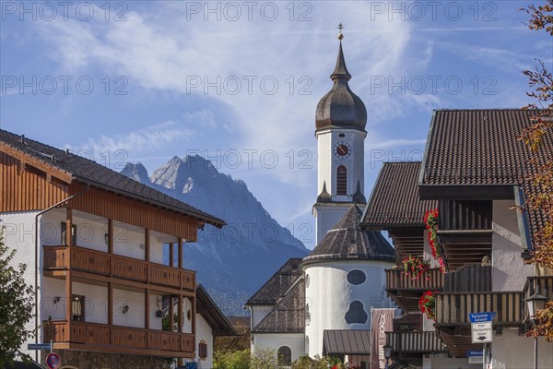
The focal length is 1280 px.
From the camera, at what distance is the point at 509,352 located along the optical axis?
29.3 meters

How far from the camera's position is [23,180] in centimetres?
4197

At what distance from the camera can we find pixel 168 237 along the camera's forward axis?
2012 inches

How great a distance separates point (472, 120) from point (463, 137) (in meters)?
1.84

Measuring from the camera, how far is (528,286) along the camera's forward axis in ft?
88.4

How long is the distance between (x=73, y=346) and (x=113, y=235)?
23.0ft

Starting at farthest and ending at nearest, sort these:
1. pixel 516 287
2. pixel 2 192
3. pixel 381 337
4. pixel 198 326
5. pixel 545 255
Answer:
pixel 198 326 > pixel 381 337 > pixel 2 192 > pixel 516 287 > pixel 545 255

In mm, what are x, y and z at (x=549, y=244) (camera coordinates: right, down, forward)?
(3975, 878, 18562)

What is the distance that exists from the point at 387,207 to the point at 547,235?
25.6 metres

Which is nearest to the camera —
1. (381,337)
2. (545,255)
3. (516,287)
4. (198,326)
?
(545,255)

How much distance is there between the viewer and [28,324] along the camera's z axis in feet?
131

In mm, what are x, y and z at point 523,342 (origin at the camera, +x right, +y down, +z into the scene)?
(5660, 3615, 29188)

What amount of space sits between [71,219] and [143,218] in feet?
19.8

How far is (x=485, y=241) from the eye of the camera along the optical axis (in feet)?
103

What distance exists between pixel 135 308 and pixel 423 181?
789 inches

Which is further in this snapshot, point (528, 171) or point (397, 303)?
point (397, 303)

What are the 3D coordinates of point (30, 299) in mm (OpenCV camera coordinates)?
(-6267, 2928, 32562)

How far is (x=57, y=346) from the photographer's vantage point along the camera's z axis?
40.2 meters

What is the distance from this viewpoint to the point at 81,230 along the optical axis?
44125 millimetres

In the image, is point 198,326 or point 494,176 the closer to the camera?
point 494,176

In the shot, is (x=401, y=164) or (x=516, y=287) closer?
(x=516, y=287)

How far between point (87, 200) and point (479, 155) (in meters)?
15.6

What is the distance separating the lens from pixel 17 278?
105ft
